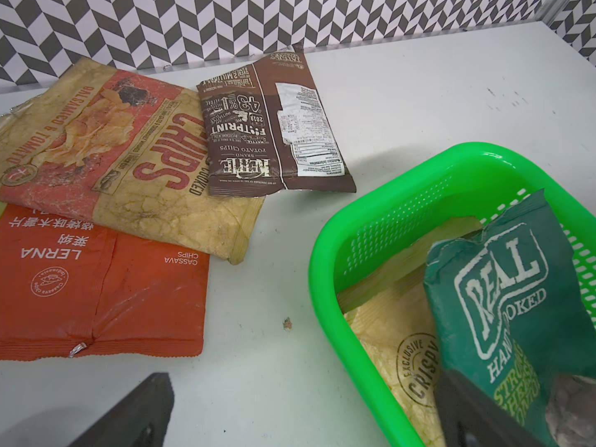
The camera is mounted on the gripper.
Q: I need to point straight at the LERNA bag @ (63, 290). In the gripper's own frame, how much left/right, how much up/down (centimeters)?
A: 18.7 left, 6.7 down
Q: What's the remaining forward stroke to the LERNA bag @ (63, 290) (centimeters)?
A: 11.8
